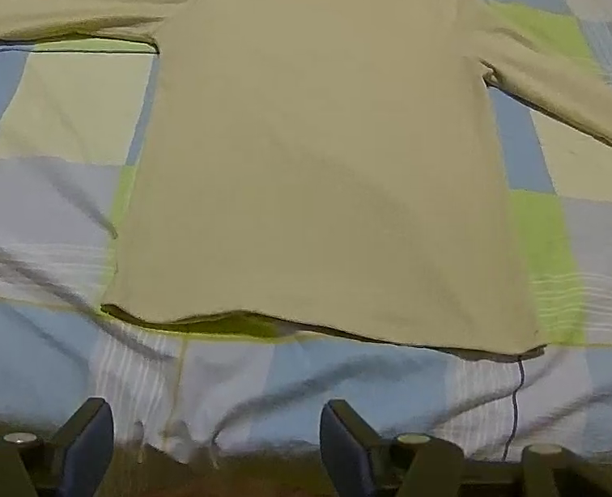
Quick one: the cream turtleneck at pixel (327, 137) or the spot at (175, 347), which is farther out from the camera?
The cream turtleneck at pixel (327, 137) is more distant.
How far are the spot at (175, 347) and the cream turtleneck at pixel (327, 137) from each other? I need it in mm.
Looks like 265 mm.
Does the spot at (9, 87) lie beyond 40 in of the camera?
No.
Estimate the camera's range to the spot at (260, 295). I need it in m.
The camera is 0.494 m from the spot at (260, 295).
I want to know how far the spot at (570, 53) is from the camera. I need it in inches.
The spot at (570, 53) sits about 29.9 in away.
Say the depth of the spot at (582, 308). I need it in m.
The depth is 0.539 m.
